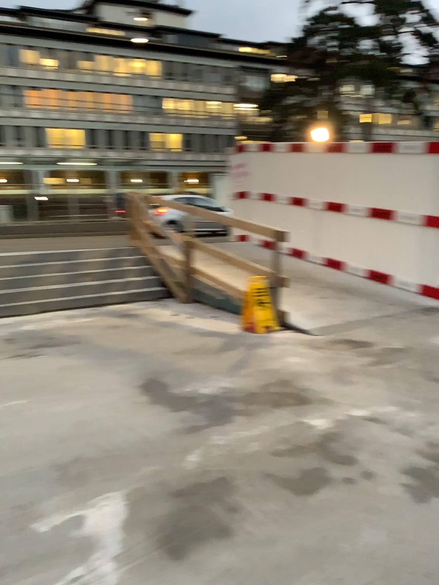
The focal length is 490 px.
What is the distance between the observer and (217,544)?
2.10 m

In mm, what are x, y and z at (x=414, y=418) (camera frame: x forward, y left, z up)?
(3256, -1310, -886)

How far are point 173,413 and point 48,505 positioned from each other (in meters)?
1.13

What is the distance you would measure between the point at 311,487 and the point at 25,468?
1.57m

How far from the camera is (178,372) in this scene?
413 centimetres

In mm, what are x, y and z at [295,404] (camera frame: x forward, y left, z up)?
(3467, -546, -846)

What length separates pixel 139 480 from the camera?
8.50 ft

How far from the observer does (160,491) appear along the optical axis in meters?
2.48

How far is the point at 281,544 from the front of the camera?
6.84 feet

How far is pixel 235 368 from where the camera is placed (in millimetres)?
4223

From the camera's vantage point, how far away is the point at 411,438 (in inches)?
118

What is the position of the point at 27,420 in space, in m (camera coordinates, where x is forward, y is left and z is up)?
(3.29, 1.29, -0.91)

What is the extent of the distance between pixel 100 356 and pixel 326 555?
3004 millimetres

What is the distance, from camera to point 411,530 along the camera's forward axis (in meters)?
2.16

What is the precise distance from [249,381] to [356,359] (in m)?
1.13

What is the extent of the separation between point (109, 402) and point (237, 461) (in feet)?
4.03

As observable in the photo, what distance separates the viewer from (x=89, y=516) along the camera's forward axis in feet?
7.54
